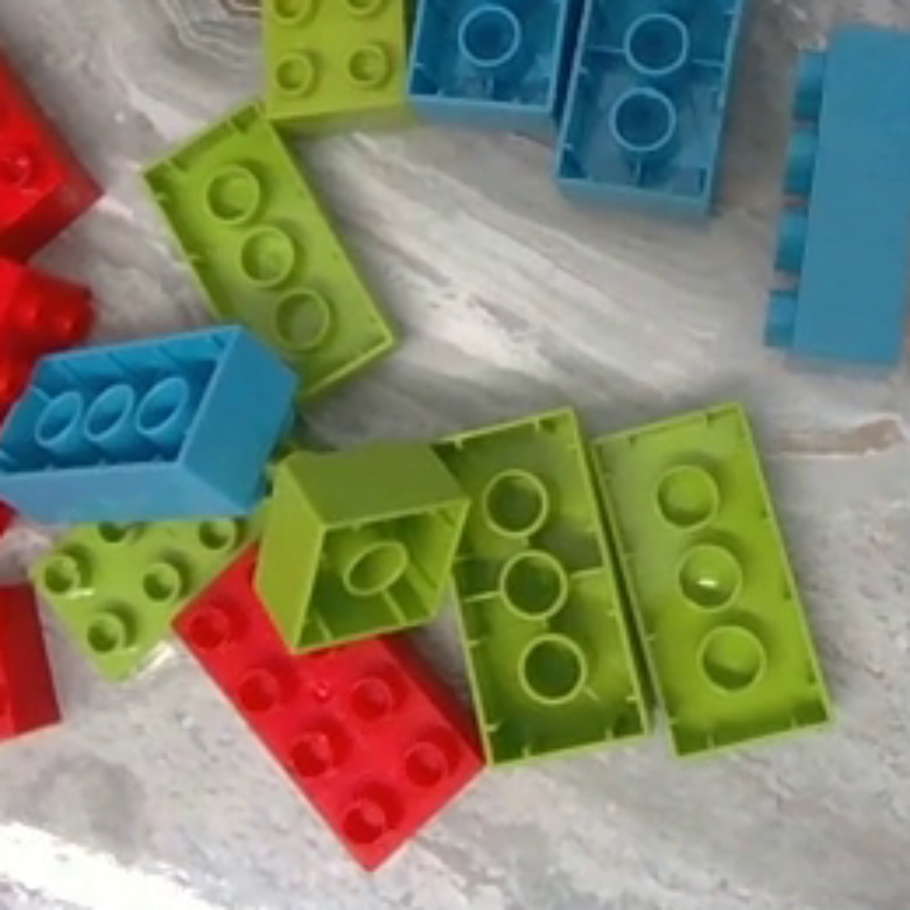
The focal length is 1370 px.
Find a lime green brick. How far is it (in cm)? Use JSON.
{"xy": [687, 488], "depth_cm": 27.5}
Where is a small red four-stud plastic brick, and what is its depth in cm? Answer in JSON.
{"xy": [351, 719], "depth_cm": 26.7}
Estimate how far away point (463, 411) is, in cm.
29.3
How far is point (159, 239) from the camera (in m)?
0.313
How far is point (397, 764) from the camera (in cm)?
26.0
